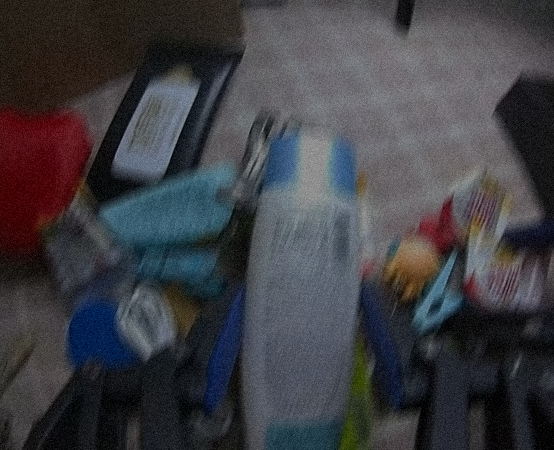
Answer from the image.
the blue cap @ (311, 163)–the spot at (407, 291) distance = 77 millimeters
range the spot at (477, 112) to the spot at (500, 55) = 119 millimeters
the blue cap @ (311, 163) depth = 113 millimeters
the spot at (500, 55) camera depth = 211 millimeters
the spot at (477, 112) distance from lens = 184 millimeters
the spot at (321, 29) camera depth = 209 millimeters
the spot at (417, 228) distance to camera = 147 millimeters
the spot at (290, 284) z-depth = 101 millimeters
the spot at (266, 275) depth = 104 millimeters
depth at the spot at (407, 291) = 132 millimeters
